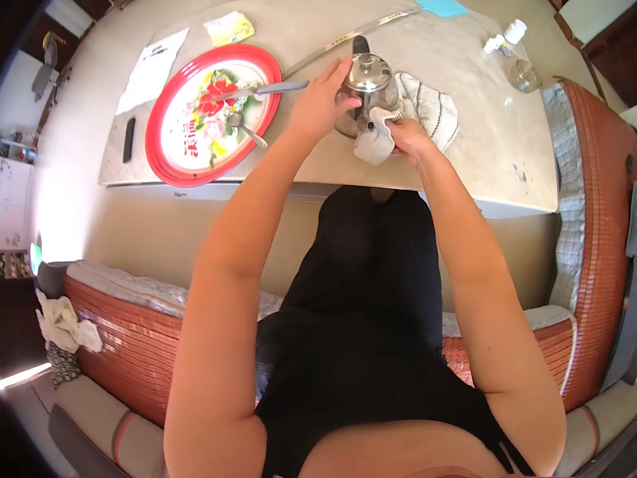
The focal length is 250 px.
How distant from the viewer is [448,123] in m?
0.407

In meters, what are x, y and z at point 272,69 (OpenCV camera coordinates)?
(-0.115, -0.379, 0.451)

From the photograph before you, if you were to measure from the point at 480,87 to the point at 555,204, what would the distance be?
359 millimetres

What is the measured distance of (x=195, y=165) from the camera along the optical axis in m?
0.507

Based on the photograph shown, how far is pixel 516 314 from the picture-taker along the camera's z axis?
212 mm

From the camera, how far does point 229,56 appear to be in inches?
17.62

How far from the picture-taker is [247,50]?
1.420 feet

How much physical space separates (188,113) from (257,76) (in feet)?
0.655

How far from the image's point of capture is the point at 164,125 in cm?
51.8

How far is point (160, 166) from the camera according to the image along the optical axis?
483mm

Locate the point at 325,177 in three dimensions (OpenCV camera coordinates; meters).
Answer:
(0.013, -0.130, 0.512)

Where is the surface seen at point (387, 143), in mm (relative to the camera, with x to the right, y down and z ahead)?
(111, -159, 374)

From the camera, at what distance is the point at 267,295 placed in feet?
2.434

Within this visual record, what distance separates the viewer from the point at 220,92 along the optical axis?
0.494 m
